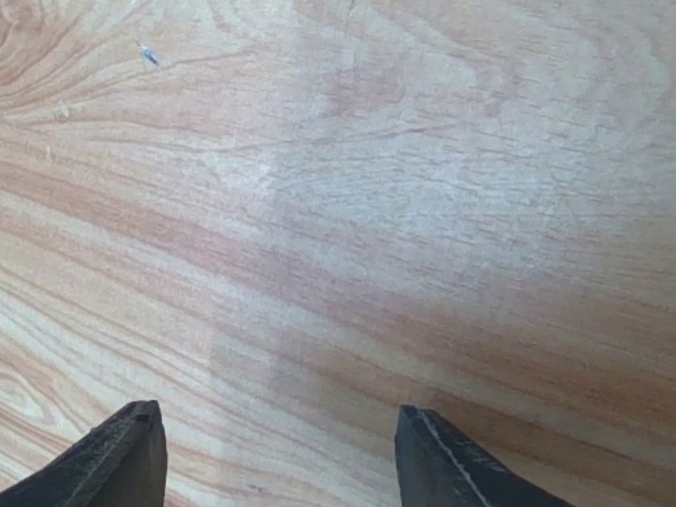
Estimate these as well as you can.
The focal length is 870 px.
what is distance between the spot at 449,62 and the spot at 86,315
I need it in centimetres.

~9.9 cm

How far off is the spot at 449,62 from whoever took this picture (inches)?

~5.5 in

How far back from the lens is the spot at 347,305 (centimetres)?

~15.5 cm

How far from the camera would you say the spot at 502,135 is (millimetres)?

~137 mm

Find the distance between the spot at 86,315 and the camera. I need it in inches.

~7.5 in

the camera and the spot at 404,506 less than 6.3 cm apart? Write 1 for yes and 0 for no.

0

